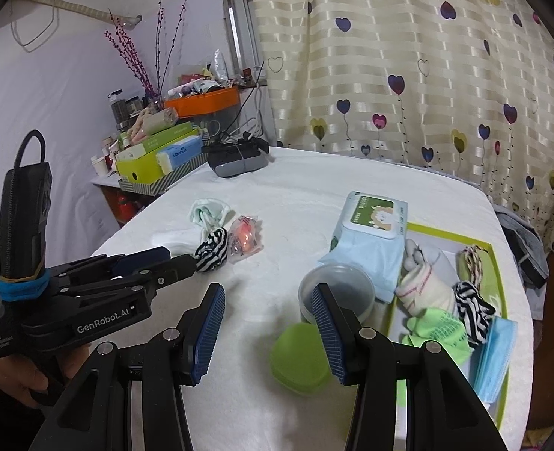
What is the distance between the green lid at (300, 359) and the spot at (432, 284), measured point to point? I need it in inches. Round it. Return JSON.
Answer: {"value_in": 5}
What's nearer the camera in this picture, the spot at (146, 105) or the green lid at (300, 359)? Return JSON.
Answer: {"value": "green lid at (300, 359)"}
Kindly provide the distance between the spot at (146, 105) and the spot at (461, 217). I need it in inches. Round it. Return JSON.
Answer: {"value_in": 56}
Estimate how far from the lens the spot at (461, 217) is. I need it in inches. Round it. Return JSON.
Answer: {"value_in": 13}
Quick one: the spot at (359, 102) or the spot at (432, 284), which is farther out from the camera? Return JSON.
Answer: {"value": "spot at (359, 102)"}
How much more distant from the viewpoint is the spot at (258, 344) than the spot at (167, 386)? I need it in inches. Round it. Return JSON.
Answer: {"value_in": 7}
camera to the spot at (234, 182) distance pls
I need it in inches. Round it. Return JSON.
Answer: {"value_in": 20}
